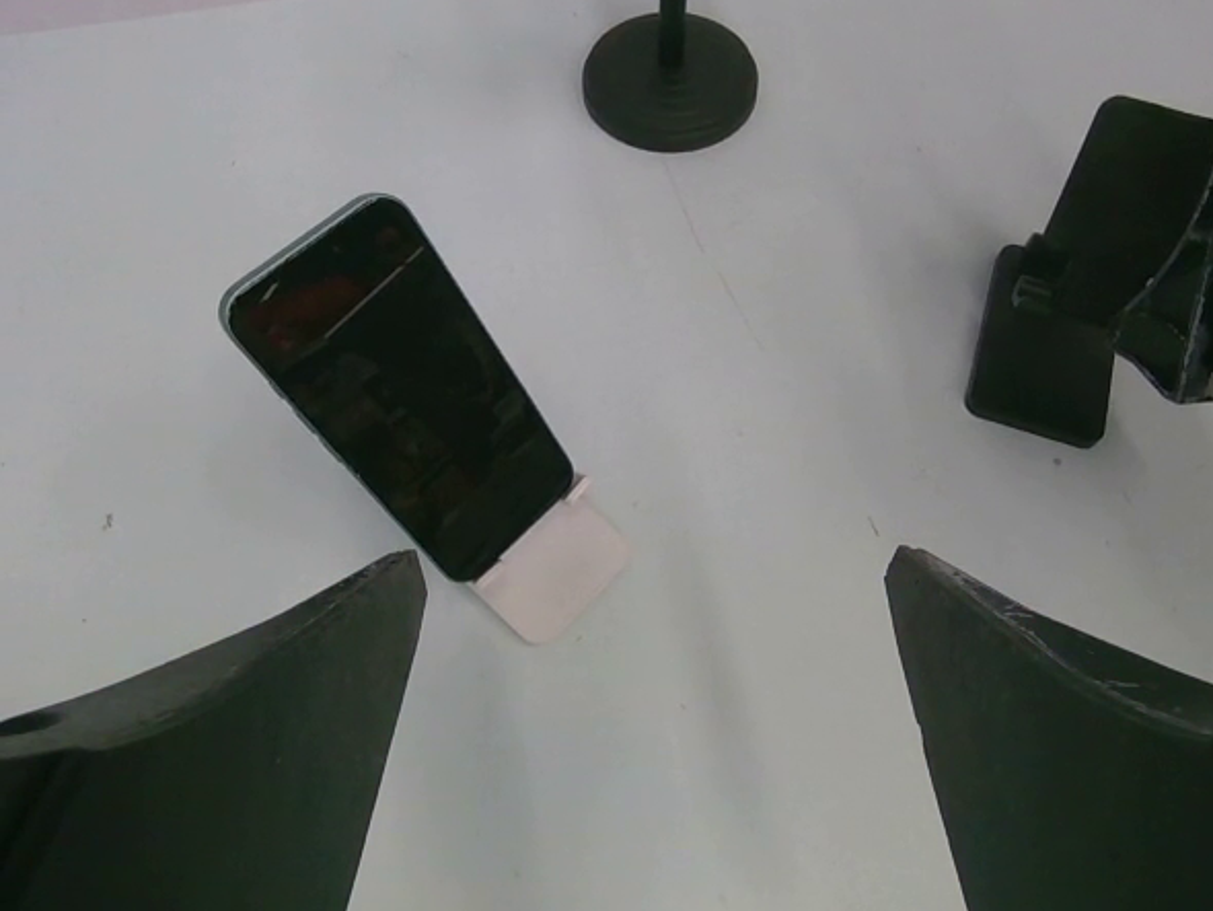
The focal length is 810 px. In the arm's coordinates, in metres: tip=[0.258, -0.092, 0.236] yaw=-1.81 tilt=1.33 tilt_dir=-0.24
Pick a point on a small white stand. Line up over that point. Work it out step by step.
Small white stand: pixel (572, 552)
Spot straight below the gripper: (661, 725)
Offset right in the image ≈ -0.043 m
Offset up in the image ≈ 0.080 m
Image right, in the arm's axes = (cos(yaw), sin(yaw)) = (cos(-1.81), sin(-1.81)) = (-0.237, -0.972)
Image up, in the arm's axes = (-sin(yaw), cos(yaw)) = (0.972, -0.237)
Move = offset right × image right + offset up × image up = -0.043 × (-0.237, -0.972) + 0.080 × (0.972, -0.237) = (0.088, 0.023) m
New position = tip + move = (0.258, -0.092) + (0.088, 0.023) = (0.346, -0.069) m
Distance to move = √(0.088² + 0.023²) = 0.091 m
Lined up to begin with (within 0.02 m)? 0.091 ≥ 0.02, so no
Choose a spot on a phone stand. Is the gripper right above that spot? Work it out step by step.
Phone stand: pixel (669, 75)
Spot straight below the gripper: (661, 725)
Offset right in the image ≈ 0.006 m
Offset up in the image ≈ 0.385 m
Image right, in the arm's axes = (cos(yaw), sin(yaw)) = (cos(-1.81), sin(-1.81)) = (-0.237, -0.972)
Image up, in the arm's axes = (-sin(yaw), cos(yaw)) = (0.972, -0.237)
Move = offset right × image right + offset up × image up = 0.006 × (-0.237, -0.972) + 0.385 × (0.972, -0.237) = (0.373, -0.097) m
New position = tip + move = (0.258, -0.092) + (0.373, -0.097) = (0.631, -0.189) m
Distance to move = √(0.373² + (-0.097)²) = 0.385 m
Lined up (within 0.02 m)? 0.385 ≥ 0.02, so no
